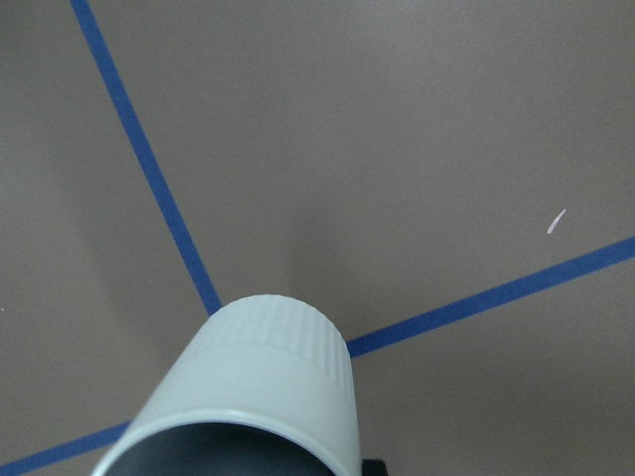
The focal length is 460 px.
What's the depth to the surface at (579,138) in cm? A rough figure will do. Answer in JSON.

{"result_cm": 22}

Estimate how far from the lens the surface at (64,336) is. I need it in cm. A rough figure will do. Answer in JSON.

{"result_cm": 27}

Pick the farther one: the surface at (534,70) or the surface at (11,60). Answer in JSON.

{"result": "surface at (11,60)"}

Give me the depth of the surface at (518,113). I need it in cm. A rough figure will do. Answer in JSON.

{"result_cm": 22}

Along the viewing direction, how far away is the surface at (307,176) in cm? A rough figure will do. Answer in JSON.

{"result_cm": 24}

